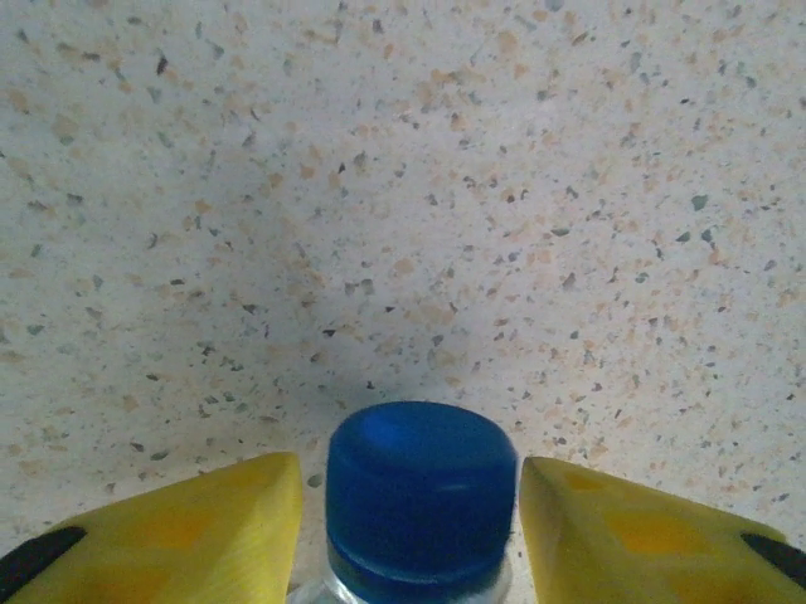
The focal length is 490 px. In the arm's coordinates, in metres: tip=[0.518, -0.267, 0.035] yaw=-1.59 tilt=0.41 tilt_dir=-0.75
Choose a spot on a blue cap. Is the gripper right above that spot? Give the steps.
Blue cap: at (421, 472)
Spot straight below the gripper: (409, 481)
Gap right in the picture ≈ -0.001 m
Gap up in the picture ≈ 0.007 m
Picture right, in the arm's axes = (cos(yaw), sin(yaw)) = (cos(-1.59), sin(-1.59)) = (-0.019, -1.000)
Picture up, in the arm's axes = (-sin(yaw), cos(yaw)) = (1.000, -0.019)
Move = gap right · picture right + gap up · picture up = -0.001 · (-0.019, -1.000) + 0.007 · (1.000, -0.019) = (0.007, 0.001) m
Target = tip + move = (0.518, -0.267) + (0.007, 0.001) = (0.525, -0.266) m
Distance to move = √(0.007² + 0.001²) = 0.007 m
Lined up (within 0.02 m)? 0.007 < 0.02, so yes
